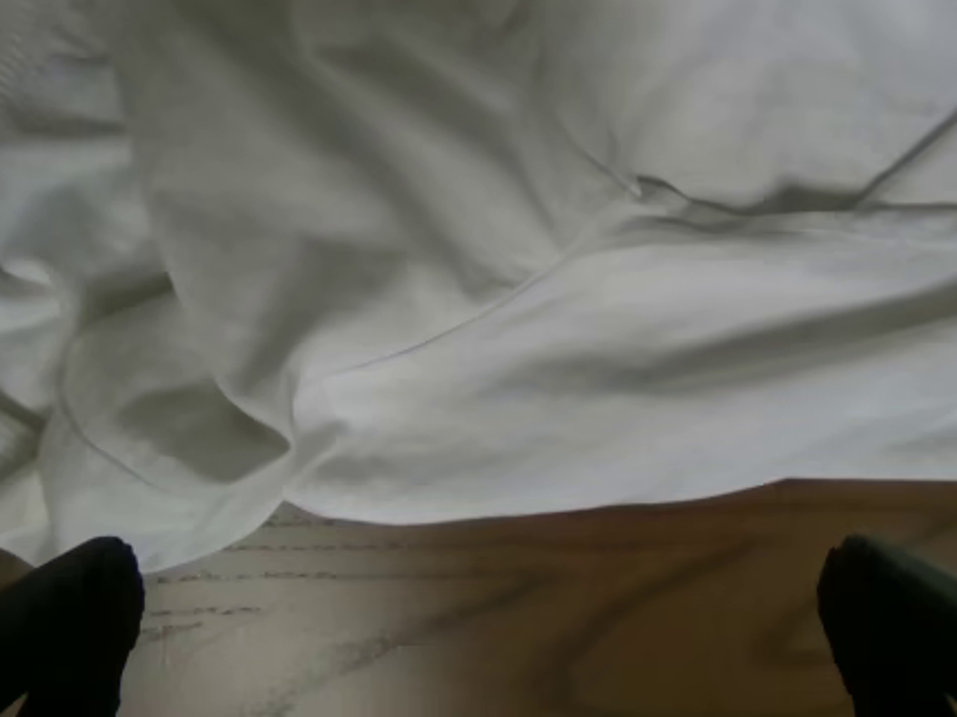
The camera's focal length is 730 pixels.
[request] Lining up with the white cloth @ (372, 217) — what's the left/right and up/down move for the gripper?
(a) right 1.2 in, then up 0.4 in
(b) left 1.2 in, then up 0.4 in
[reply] (b) left 1.2 in, then up 0.4 in
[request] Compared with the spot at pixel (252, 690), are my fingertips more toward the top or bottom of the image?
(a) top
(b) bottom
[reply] (a) top
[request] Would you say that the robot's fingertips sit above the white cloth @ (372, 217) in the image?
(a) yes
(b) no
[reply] (b) no
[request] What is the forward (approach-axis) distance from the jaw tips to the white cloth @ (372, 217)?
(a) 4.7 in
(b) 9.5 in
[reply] (a) 4.7 in
